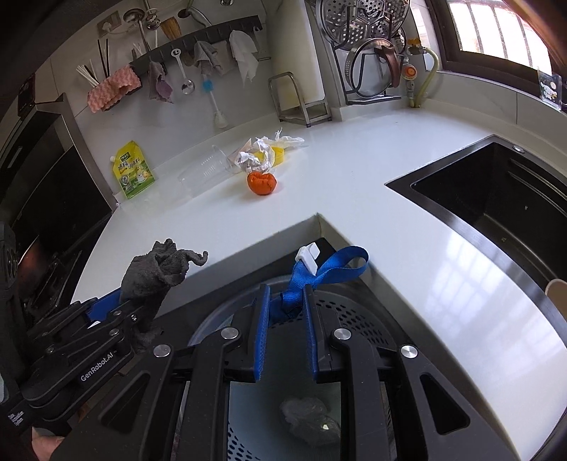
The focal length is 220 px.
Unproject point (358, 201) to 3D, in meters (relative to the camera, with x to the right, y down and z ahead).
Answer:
(0.083, -0.045, 0.234)

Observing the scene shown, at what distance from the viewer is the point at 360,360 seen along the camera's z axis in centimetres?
6.1

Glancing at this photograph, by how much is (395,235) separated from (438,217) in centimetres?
5.8

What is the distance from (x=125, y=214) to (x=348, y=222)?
0.586m

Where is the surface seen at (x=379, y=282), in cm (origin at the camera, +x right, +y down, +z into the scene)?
(7.8, 3.3, 16.5)

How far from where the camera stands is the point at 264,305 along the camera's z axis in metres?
0.099

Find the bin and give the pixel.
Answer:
[354, 319]

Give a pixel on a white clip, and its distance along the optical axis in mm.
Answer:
[309,255], 144 mm

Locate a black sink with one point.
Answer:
(496, 198)

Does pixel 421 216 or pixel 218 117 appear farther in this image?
pixel 218 117

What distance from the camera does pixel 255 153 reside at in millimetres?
322

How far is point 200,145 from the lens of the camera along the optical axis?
2.111 ft

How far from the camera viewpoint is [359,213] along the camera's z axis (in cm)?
21.9

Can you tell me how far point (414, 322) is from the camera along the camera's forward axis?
131 millimetres

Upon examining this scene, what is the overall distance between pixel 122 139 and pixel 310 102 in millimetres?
612

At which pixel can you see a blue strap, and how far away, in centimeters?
(329, 269), 14.2 centimeters

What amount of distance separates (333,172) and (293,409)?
0.412 meters

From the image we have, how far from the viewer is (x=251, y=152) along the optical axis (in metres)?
0.321

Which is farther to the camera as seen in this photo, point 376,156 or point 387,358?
point 376,156

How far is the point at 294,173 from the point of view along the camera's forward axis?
0.329 metres

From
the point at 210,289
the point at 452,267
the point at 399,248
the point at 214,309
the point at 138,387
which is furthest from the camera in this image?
the point at 214,309
